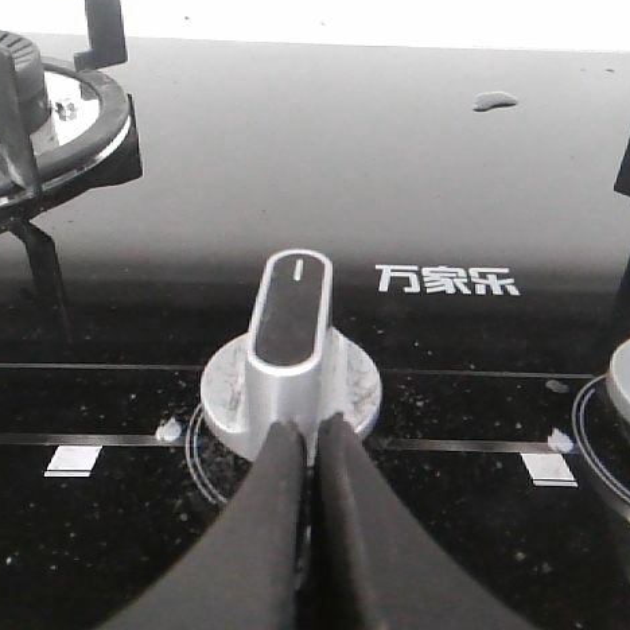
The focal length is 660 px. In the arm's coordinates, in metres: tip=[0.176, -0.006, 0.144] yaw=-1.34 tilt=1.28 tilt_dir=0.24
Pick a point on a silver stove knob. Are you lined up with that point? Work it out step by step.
Silver stove knob: pixel (291, 361)
Where the gripper would land, going straight down: (306, 582)
Gap right in the picture ~ -0.003 m
Gap up in the picture ~ 0.020 m
Picture right, in the arm's axes = (cos(yaw), sin(yaw)) = (cos(-1.34), sin(-1.34)) = (0.229, -0.973)
Picture up, in the arm's axes = (-sin(yaw), cos(yaw)) = (0.973, 0.229)
Move = gap right * picture right + gap up * picture up = -0.003 * (0.229, -0.973) + 0.020 * (0.973, 0.229) = (0.019, 0.007) m
Goal = tip + move = (0.176, -0.006) + (0.019, 0.007) = (0.195, 0.001) m
Distance to move = sqrt(0.019**2 + 0.007**2) = 0.02025 m
Lined up (within 0.02 m)? 0.02025 >= 0.02, so no
